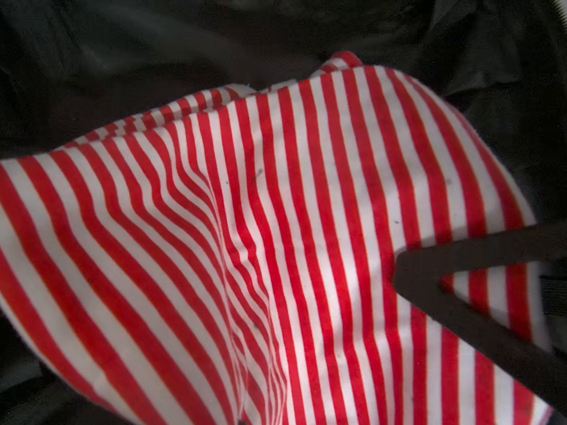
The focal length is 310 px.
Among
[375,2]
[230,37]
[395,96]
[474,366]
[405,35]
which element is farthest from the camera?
[405,35]

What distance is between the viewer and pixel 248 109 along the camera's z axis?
0.463 ft

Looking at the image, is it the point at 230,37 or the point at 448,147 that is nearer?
the point at 448,147

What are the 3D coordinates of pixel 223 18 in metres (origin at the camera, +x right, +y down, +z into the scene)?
(-0.037, -0.104, 0.189)

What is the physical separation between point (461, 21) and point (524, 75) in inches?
2.03

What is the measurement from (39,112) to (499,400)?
9.15 inches

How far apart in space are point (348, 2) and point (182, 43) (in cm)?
10.2

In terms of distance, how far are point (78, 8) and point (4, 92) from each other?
5.6cm

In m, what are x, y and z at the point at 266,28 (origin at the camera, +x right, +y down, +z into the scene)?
(-0.014, -0.104, 0.205)

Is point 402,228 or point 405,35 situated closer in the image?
point 402,228

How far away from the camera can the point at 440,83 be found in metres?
0.261

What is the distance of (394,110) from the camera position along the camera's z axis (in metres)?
0.148

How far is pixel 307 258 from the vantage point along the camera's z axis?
0.129 m

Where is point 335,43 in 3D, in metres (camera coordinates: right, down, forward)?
(0.030, -0.104, 0.234)

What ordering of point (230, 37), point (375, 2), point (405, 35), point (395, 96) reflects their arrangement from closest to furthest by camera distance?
point (395, 96), point (230, 37), point (375, 2), point (405, 35)

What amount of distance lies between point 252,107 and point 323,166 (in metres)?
0.039

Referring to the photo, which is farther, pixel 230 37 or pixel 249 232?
pixel 230 37

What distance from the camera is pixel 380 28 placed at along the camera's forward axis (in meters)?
0.241

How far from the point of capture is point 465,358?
12.1cm

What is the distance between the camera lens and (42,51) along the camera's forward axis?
147 mm

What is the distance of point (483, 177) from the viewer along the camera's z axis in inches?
5.16

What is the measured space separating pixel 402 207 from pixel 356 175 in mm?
21

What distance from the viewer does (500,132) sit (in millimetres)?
253
